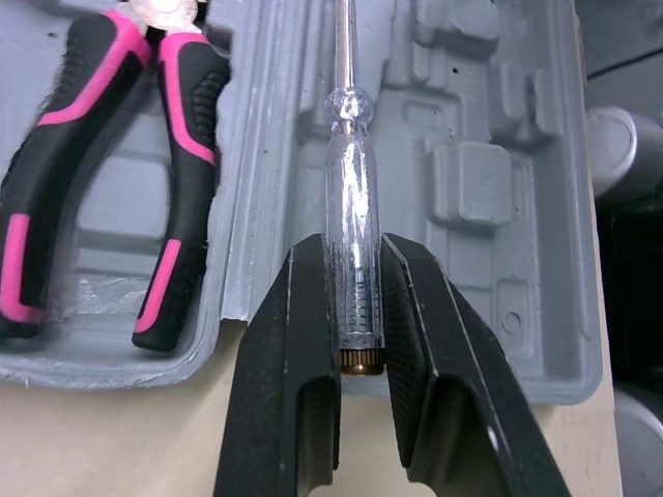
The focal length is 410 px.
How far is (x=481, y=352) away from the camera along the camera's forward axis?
0.061 metres

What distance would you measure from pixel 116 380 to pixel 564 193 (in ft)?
0.505

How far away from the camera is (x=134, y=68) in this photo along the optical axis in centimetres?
12.1

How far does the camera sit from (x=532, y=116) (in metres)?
0.153

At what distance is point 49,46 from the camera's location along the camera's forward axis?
0.429 feet

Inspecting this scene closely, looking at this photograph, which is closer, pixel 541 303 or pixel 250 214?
pixel 250 214

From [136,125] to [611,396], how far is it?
0.640ft

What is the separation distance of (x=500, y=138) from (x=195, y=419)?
0.489 feet

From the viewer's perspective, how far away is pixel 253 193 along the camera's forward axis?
0.113 metres

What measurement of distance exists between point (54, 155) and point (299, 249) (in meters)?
0.073

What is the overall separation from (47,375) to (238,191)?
0.066 m

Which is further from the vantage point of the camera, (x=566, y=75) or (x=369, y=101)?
(x=566, y=75)

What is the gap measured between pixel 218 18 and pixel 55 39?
0.055m

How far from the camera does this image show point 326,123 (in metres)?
0.138

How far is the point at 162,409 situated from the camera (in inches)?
4.92

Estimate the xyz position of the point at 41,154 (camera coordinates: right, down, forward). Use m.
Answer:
(-0.075, -0.025, 0.105)

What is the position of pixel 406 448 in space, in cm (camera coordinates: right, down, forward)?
(1.2, 3.3, 6.6)

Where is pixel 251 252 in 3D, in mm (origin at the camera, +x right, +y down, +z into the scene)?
(-21, 1, 110)

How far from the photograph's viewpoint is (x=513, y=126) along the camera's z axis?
15.6cm

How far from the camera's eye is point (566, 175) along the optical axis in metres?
0.144

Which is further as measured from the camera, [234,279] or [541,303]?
[541,303]
